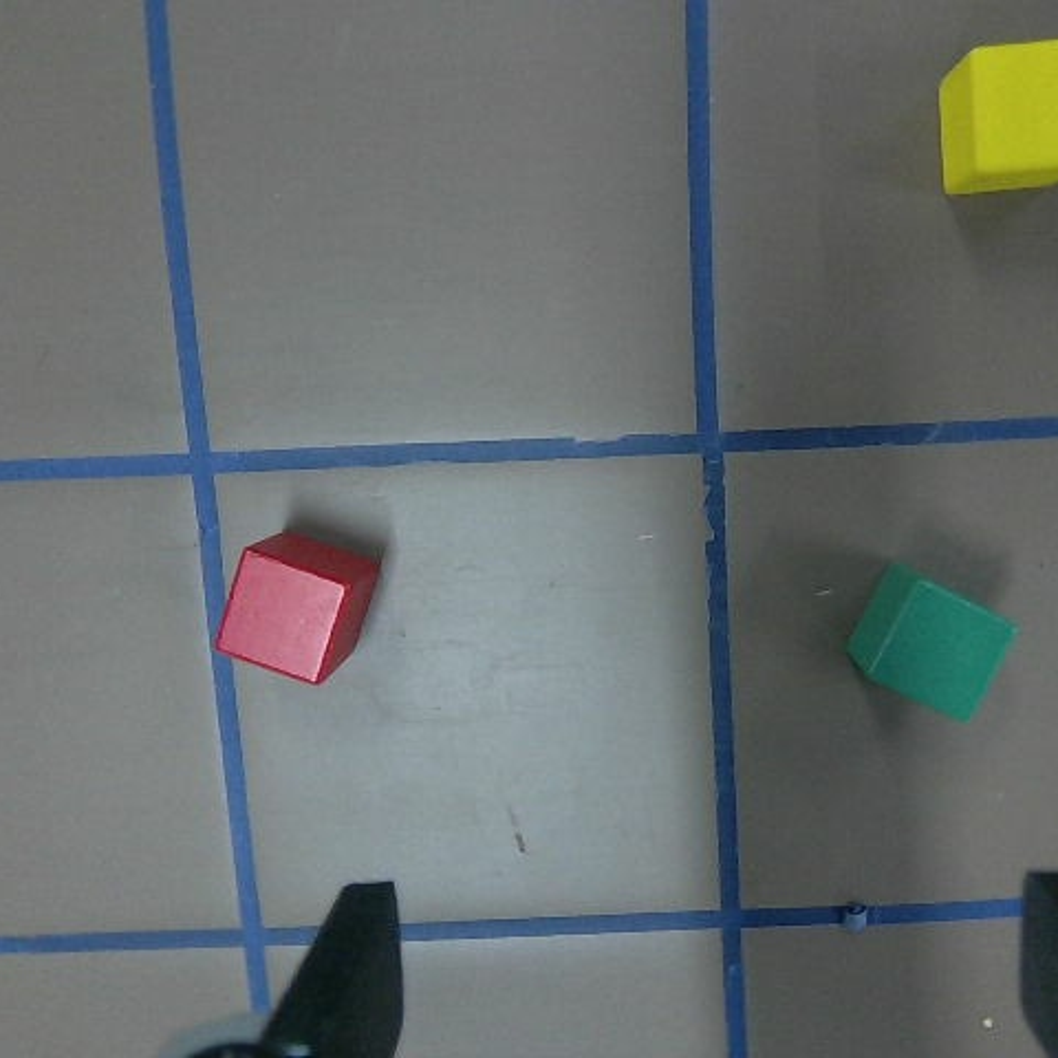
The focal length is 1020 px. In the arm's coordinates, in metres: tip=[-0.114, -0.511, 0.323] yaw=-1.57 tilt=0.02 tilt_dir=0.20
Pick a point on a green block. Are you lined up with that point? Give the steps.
Green block: pixel (929, 644)
Going straight down, the gripper lands at: (656, 585)
Error right in the image ≈ 0.115 m
Error up in the image ≈ -0.020 m
Image right, in the arm's axes = (cos(yaw), sin(yaw)) = (cos(-1.57), sin(-1.57)) = (0.001, -1.000)
Image up, in the arm's axes = (-sin(yaw), cos(yaw)) = (1.000, 0.001)
Move = error right × image right + error up × image up = 0.115 × (0.001, -1.000) + (-0.020) × (1.000, 0.001) = (-0.020, -0.115) m
Goal = tip + move = (-0.114, -0.511) + (-0.020, -0.115) = (-0.134, -0.626) m
Length of the move = √((-0.020)² + (-0.115)²) = 0.117 m
Lined up (within 0.02 m)? 0.117 ≥ 0.02, so no
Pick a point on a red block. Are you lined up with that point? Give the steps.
Red block: pixel (300, 594)
Going straight down, the gripper lands at: (656, 585)
Error right in the image ≈ -0.154 m
Error up in the image ≈ 0.006 m
Image right, in the arm's axes = (cos(yaw), sin(yaw)) = (cos(-1.57), sin(-1.57)) = (0.001, -1.000)
Image up, in the arm's axes = (-sin(yaw), cos(yaw)) = (1.000, 0.001)
Move = error right × image right + error up × image up = -0.154 × (0.001, -1.000) + 0.006 × (1.000, 0.001) = (0.006, 0.154) m
Goal = tip + move = (-0.114, -0.511) + (0.006, 0.154) = (-0.108, -0.357) m
Length of the move = √(0.006² + 0.154²) = 0.154 m
Lined up (within 0.02 m)? 0.154 ≥ 0.02, so no
